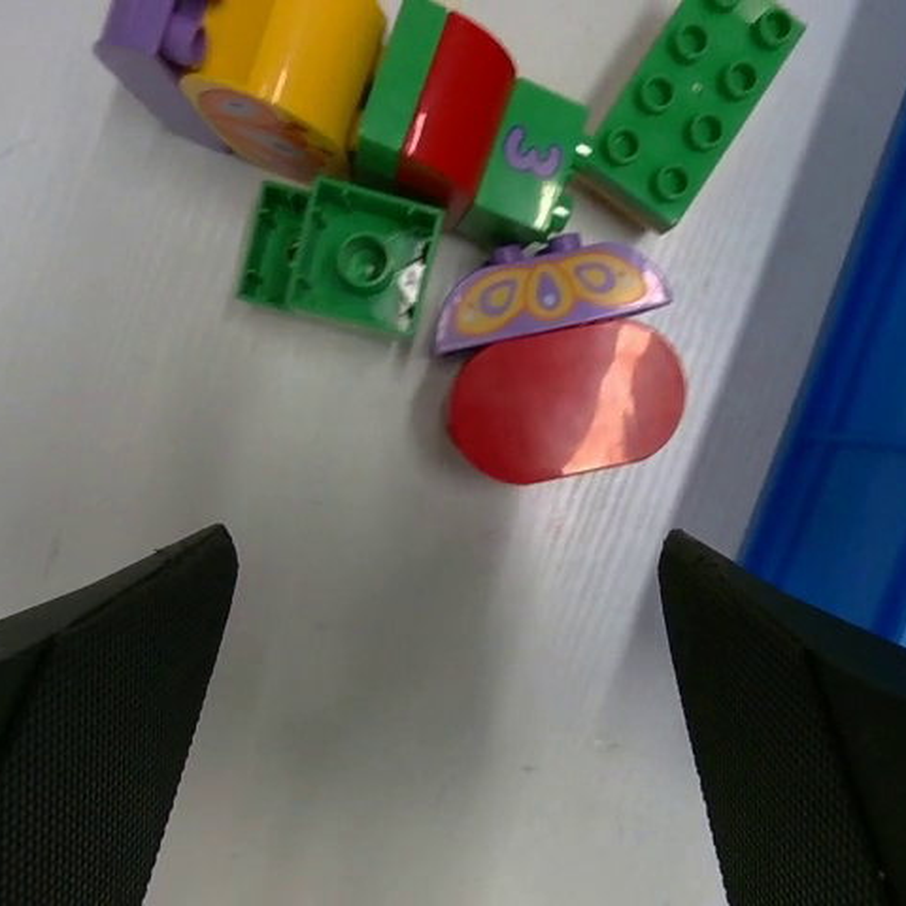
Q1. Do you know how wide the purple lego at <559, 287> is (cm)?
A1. 1.9 cm

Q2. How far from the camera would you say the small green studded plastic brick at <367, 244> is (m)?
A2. 0.180 m

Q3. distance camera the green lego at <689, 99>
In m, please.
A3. 0.192 m

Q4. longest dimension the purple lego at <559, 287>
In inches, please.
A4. 2.2 in

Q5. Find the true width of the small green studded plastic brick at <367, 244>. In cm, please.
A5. 3.2 cm

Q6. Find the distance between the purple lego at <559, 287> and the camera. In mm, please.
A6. 190 mm

